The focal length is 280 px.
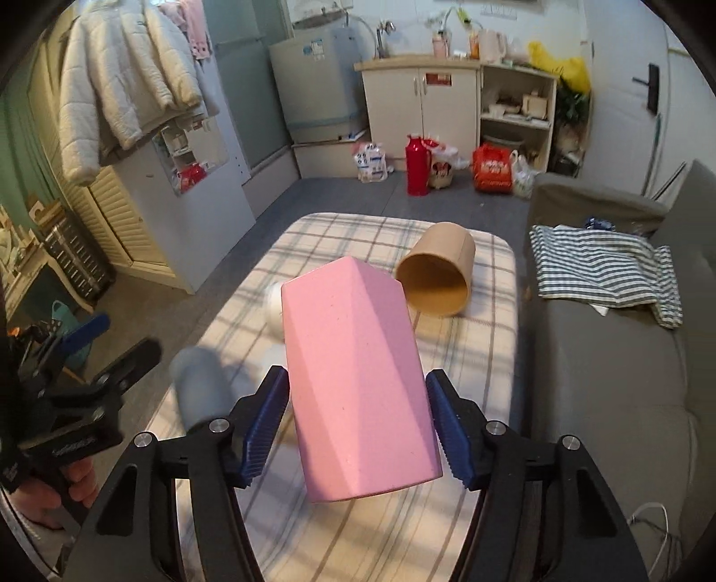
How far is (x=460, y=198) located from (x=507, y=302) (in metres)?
1.326

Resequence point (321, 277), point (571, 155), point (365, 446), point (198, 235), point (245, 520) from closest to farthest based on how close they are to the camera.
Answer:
1. point (365, 446)
2. point (321, 277)
3. point (245, 520)
4. point (198, 235)
5. point (571, 155)

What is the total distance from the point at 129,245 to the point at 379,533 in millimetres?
1964

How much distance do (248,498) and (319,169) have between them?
1.993 m

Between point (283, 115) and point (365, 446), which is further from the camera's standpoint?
point (283, 115)

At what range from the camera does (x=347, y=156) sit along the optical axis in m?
1.678

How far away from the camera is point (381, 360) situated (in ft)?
0.322

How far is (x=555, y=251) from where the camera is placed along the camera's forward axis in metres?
0.607

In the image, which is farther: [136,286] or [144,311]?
[136,286]

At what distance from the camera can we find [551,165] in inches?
55.04

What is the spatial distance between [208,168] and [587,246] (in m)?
1.605

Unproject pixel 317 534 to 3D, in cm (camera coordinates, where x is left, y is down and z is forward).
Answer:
(3.7, 21.2, 18.3)

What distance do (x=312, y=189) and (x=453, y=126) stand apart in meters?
1.018

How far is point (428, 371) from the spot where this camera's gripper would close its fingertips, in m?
0.171

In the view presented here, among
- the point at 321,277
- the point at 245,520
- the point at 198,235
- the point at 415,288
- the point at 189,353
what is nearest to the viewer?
the point at 321,277

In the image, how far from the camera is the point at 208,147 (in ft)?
3.584

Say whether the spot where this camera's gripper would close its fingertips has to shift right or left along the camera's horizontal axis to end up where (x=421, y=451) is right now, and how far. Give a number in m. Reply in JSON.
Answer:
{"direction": "right", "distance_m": 0.021}

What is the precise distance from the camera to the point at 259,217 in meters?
1.614

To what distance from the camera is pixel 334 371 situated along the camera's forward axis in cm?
9.5

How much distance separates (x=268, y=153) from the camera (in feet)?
5.189

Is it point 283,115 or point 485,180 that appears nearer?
point 485,180

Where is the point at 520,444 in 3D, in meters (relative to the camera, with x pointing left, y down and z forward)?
(-0.047, 0.042, 0.062)

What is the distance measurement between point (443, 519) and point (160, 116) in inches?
50.82

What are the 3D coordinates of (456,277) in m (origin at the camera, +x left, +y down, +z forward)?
(-0.129, -0.032, 0.348)

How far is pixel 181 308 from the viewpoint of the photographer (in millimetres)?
1175

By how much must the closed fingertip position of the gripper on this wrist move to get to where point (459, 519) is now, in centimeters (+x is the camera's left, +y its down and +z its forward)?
(-8.8, 15.7, 4.5)

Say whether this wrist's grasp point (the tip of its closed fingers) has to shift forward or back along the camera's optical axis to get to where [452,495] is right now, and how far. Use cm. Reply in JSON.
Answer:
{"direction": "forward", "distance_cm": 6.2}
